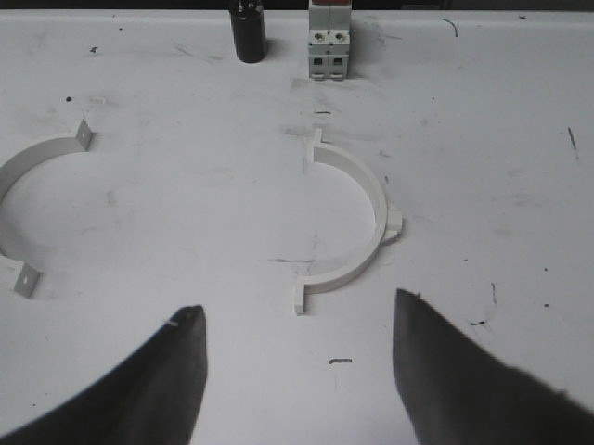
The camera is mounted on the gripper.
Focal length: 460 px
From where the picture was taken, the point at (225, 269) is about 340 mm away.
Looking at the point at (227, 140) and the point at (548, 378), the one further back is the point at (227, 140).
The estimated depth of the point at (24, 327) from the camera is 323 mm.
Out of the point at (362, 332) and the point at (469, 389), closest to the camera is the point at (469, 389).
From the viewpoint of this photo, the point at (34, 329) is 322 mm away.
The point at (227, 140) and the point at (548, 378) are 296 mm apart.
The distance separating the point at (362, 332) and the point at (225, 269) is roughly 109 mm.
